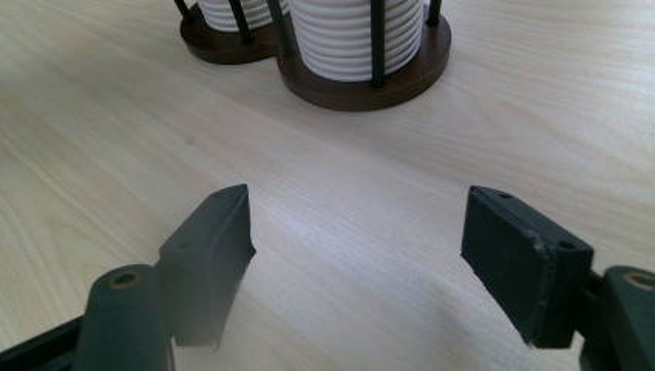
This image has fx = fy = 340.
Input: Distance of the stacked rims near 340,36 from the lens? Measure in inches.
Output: about 6.4 in
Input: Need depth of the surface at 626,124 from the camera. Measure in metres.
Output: about 0.156 m
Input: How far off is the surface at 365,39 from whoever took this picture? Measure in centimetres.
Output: about 16.3 cm
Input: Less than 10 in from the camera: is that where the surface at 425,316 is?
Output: yes
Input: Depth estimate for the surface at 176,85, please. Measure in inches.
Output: about 9.0 in
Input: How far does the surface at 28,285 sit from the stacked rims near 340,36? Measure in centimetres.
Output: about 19.0 cm
